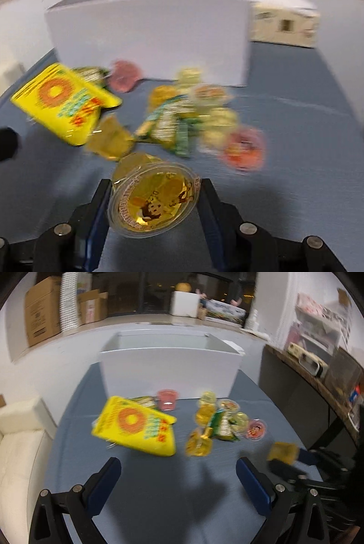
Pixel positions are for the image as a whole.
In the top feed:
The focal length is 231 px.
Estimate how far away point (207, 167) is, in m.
0.208
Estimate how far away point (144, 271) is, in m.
0.146
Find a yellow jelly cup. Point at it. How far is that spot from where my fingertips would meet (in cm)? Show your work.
Where the fingertips would meet: at (155, 189), depth ≈ 12.9 cm
Yellow jelly cup: at (154, 204), depth ≈ 10.4 cm
Forward = object depth - fingertip depth = 10.4 - 12.9 = -2.5 cm
Right of the fingertips ≈ -0.1 cm
Down from the fingertips ≈ 0.0 cm
Straight-line distance = √(forward² + right² + down²) = √((-2.5)² + (-0.1)² + 0.0²) = 2.5 cm
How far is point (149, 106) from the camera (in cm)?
27.4
